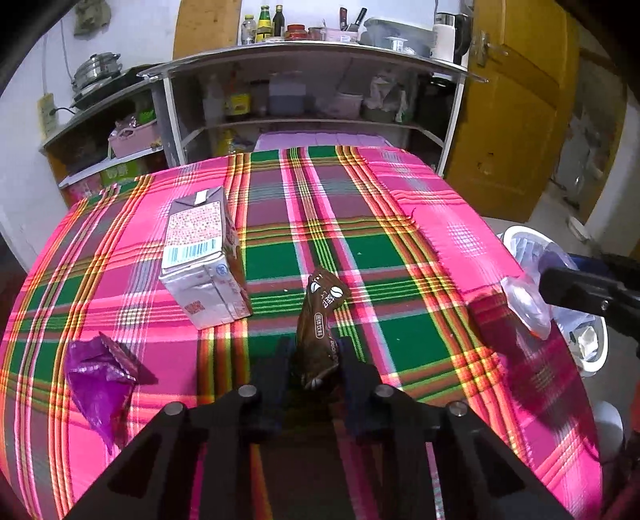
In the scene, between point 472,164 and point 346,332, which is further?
point 472,164

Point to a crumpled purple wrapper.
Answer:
(100, 376)

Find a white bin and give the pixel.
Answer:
(584,343)

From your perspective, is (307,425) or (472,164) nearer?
(307,425)

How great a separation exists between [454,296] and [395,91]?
3.601 ft

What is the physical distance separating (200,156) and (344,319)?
1.123 metres

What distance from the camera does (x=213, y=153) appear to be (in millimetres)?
1043

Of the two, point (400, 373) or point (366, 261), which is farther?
point (366, 261)

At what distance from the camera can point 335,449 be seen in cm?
9.6

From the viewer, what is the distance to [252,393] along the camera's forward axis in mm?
76

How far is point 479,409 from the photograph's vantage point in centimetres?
10.3

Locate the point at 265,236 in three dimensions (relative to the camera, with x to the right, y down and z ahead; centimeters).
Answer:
(-4.1, -3.4, 18.9)

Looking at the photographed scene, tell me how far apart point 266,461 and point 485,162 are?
1342 mm

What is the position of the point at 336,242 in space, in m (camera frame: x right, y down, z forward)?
(0.014, -0.028, 0.185)

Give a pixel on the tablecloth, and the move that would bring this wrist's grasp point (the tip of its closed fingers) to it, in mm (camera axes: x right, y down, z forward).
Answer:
(400, 340), offset (48, 0, 4)

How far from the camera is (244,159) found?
0.944 ft

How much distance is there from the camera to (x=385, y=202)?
0.227 metres

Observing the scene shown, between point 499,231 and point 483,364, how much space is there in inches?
53.65

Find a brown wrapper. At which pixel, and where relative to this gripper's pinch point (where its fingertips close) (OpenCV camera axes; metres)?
(320,320), offset (0.002, -0.014, -0.006)

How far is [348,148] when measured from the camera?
308 millimetres

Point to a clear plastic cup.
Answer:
(525, 303)

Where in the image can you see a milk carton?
(204, 260)

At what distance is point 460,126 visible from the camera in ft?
2.547
